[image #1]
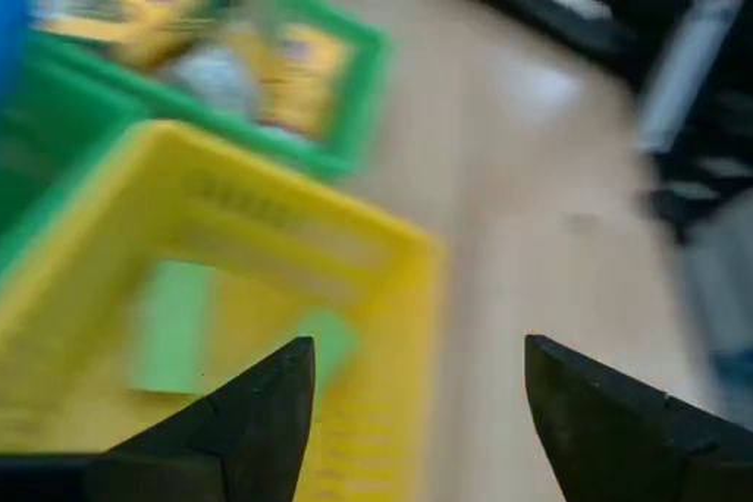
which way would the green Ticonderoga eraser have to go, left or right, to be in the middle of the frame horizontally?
Right.
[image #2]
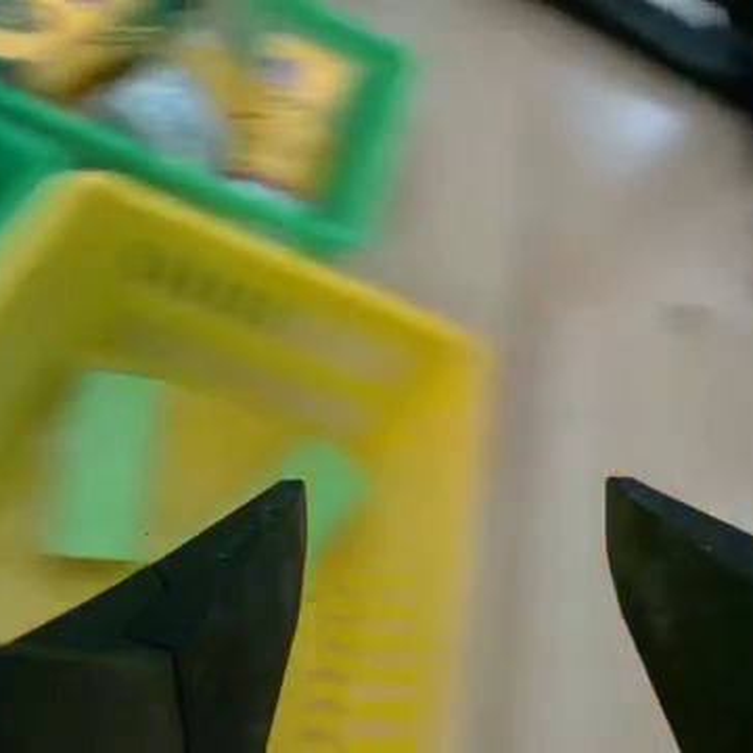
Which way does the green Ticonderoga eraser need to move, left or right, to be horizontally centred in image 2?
Right.
